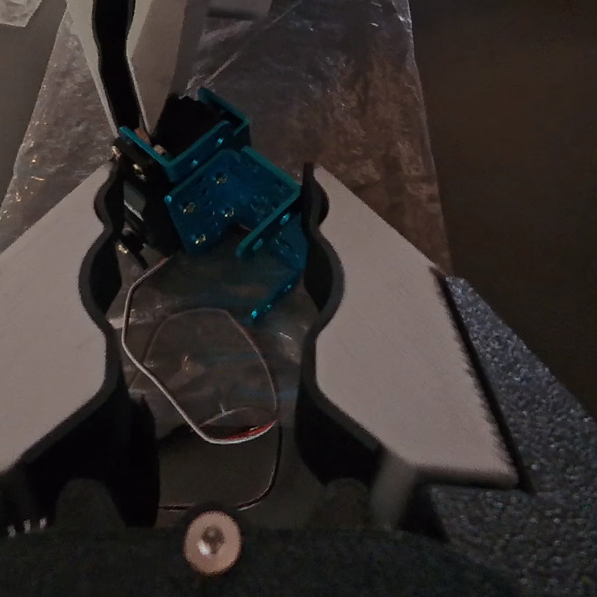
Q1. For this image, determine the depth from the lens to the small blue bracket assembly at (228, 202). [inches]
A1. 6.1

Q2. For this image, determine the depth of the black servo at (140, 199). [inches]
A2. 5.5

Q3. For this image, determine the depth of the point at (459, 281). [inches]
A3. 3.8

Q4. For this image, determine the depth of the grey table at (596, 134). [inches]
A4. 8.5

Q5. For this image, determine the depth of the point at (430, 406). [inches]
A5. 3.0

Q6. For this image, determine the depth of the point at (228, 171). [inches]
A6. 5.8

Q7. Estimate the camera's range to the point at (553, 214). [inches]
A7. 8.0

